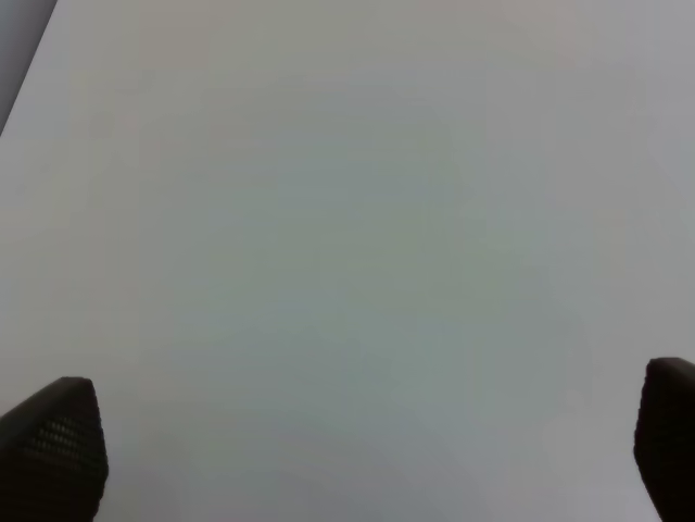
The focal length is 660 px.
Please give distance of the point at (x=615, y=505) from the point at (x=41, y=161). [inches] Approximately 16.6 inches.
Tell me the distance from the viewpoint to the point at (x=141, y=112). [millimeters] 494 millimeters.
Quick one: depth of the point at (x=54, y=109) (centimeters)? I'd estimate 49.6 centimeters.
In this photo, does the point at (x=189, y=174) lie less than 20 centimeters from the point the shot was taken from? no
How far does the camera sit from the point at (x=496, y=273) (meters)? 0.417 meters from the camera.
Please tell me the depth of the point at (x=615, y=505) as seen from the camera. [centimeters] Maybe 34.3 centimeters.
